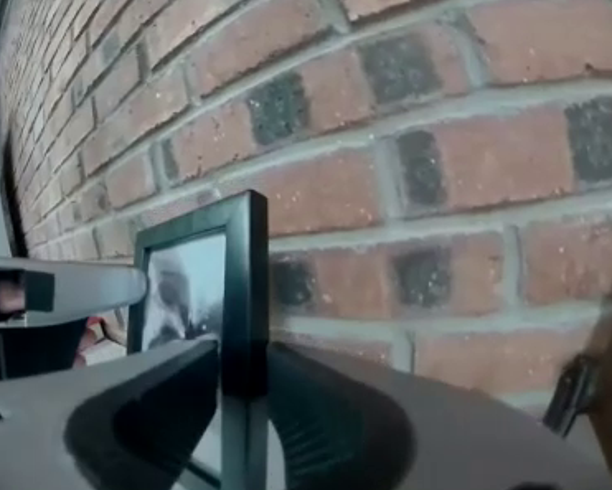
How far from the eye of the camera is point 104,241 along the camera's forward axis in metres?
0.26

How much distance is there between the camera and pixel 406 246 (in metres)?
0.14

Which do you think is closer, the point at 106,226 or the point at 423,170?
the point at 423,170

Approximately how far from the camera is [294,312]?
178 mm

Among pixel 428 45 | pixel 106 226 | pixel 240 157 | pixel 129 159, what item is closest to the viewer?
pixel 428 45

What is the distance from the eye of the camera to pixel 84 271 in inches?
3.82

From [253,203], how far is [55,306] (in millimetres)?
112

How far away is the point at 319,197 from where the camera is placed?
151 millimetres

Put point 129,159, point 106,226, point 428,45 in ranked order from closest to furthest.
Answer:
point 428,45, point 129,159, point 106,226

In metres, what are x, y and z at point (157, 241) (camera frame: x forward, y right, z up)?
(0.127, -0.085, 0.001)

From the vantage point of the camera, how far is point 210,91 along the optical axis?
0.510ft

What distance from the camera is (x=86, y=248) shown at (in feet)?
0.97

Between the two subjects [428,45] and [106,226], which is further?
[106,226]

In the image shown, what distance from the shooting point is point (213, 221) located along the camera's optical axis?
0.12 metres

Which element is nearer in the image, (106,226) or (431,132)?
(431,132)

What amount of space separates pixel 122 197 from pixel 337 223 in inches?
9.27

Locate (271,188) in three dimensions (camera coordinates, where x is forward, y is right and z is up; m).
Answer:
(0.160, -0.022, 0.037)

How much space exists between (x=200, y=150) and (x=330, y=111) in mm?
104

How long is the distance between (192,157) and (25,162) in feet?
2.32

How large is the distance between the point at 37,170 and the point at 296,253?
2.141 feet

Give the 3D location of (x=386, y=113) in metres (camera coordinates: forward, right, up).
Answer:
(0.125, 0.046, 0.070)

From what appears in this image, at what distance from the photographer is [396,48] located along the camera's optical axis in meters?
0.11

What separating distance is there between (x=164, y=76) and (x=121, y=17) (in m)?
0.13
